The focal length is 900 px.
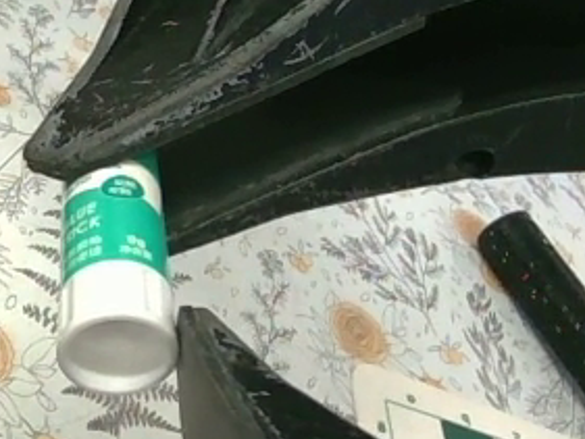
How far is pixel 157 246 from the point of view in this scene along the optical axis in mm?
152

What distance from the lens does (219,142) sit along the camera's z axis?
0.628ft

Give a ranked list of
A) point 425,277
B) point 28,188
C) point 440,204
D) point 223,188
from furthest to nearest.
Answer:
point 440,204
point 425,277
point 28,188
point 223,188

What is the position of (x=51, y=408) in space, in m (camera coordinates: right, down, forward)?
(-0.106, 0.083, 0.383)

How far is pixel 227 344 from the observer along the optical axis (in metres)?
0.12

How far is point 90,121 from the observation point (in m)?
0.17

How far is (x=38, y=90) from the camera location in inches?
20.19

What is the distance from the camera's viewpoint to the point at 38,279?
1.390 feet

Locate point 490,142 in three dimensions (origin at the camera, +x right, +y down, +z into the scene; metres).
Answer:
(0.037, -0.015, 0.191)

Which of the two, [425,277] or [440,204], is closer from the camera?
[425,277]

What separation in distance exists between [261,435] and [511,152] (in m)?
0.12

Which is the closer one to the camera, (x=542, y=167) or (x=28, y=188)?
(x=542, y=167)

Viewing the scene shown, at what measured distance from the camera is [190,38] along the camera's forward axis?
0.576ft

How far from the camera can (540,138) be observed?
191 mm

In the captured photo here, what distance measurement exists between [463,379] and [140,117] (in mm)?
437

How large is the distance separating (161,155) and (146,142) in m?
0.03

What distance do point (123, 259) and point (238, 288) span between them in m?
0.36

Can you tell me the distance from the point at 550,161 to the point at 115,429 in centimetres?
26.1

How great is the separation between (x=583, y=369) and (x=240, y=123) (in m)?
0.47

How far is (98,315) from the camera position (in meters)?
0.14

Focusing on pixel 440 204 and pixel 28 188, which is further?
pixel 440 204

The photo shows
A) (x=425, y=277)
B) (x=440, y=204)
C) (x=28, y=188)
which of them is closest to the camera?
(x=28, y=188)

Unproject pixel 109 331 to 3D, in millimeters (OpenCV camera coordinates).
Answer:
(-29, 18, 138)
